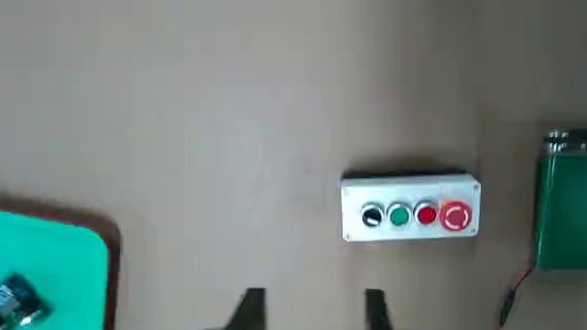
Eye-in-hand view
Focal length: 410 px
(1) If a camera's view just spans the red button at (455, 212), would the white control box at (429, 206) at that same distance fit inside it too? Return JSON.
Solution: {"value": "no"}
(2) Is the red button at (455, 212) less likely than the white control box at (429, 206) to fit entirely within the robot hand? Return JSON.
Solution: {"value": "no"}
